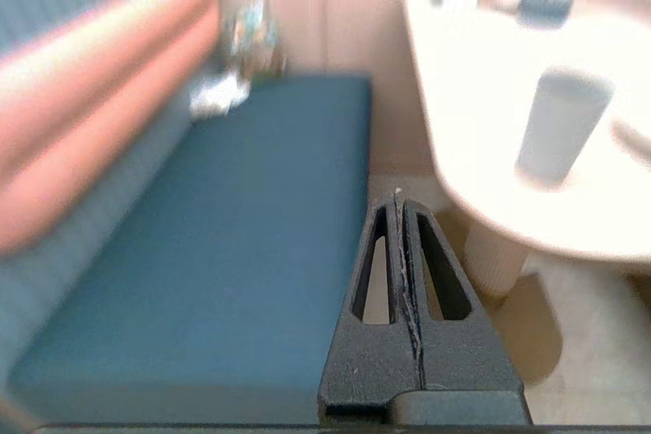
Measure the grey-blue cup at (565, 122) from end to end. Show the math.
Physical size ≈ 11.9 cm
Opposite edges: (548, 182), (579, 74)
Size in the image = √((579 − 548)² + (182 − 74)²) = 112 px
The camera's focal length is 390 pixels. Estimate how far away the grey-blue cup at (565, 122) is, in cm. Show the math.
Distance = focal length × physical size ÷ size in the image = 390 × 11.9 ÷ 112 = 41.4 cm
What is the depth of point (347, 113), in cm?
117.0
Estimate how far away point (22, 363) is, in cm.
55.9
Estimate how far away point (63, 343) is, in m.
0.58
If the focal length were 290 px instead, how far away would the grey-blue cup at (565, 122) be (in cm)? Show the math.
Distance = focal length × physical size ÷ size in the image = 290 × 11.9 ÷ 112 = 30.8 cm
